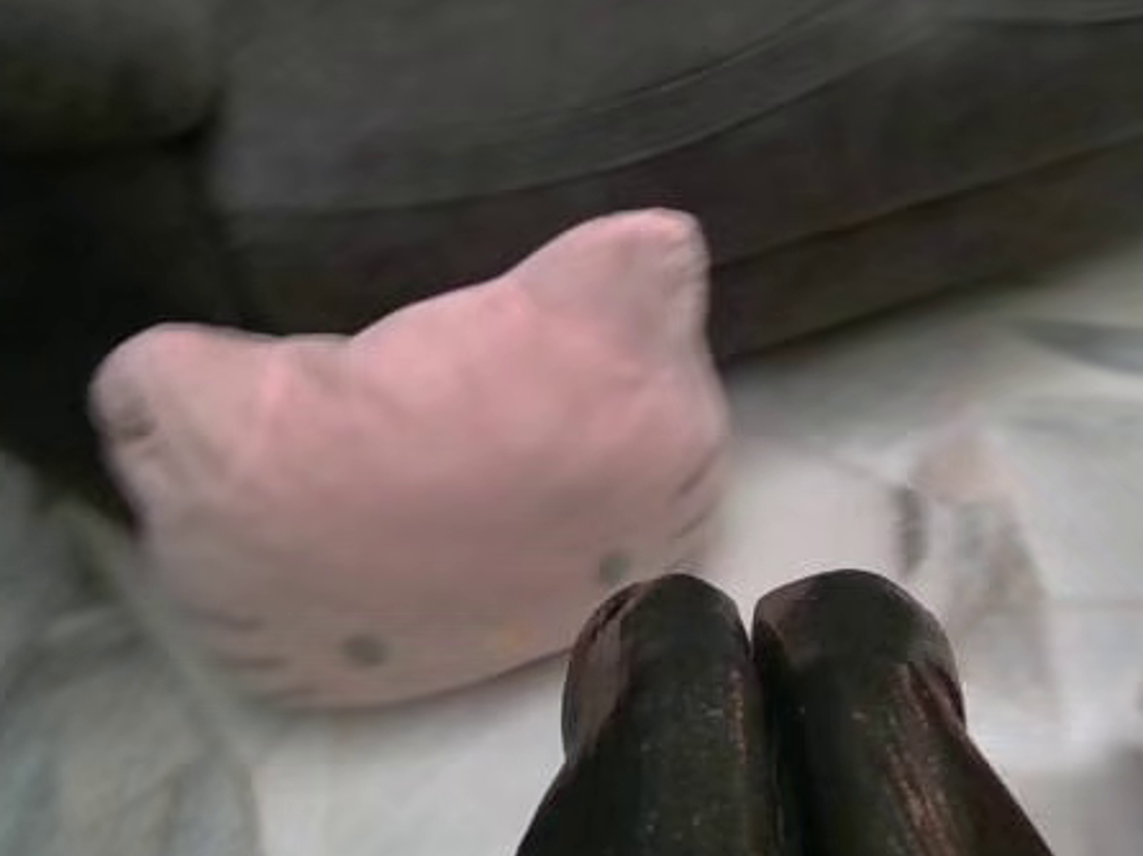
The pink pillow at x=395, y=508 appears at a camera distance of 66.9 centimeters.
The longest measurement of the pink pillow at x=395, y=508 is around 41.7 centimeters.
